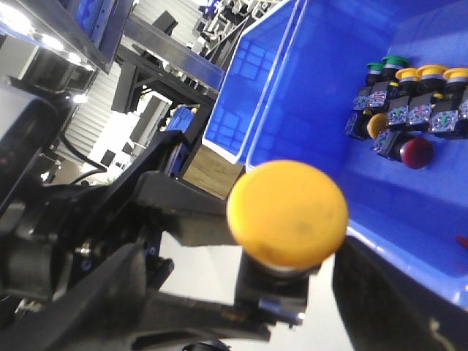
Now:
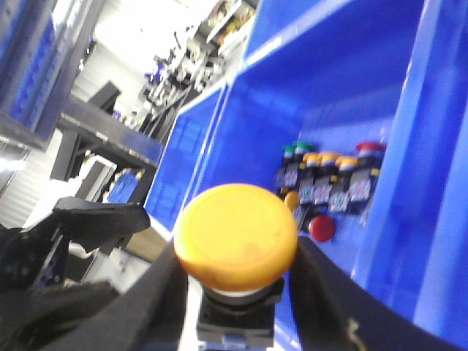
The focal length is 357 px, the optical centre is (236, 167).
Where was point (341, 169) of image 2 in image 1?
[449, 84]
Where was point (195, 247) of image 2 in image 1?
moved
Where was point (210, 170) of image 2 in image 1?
[283, 90]
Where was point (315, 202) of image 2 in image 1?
[410, 124]
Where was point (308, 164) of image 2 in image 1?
[403, 80]
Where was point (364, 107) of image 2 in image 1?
out of view
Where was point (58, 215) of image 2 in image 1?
moved
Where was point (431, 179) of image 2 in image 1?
out of view
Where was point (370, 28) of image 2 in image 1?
out of view
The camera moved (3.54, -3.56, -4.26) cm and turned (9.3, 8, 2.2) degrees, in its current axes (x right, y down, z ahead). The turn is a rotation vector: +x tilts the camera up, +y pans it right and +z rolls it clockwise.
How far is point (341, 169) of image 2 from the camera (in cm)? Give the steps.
In image 1: (449, 84)
Lens distortion: small
With the camera's turn undone = (449, 84) rotated by (-9.3, -8, -2.2) degrees = (380, 140)
Shift in x = 380 − 341 = 39 px
Pixels from centre = 380 − 236 = 144 px
Depth = (focal length × move right − pixels from centre × move ahead) ÷ shift = (357 × 3.54 − 144 × (-4.26)) ÷ 39 = (1263.78 − (-613.44)) ÷ 39 = 1877.22 ÷ 39 = 48.1 cm
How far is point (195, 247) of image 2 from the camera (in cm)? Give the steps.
In image 1: it moved, so can't triangulate
Depth by eye ≈ 10.0 cm
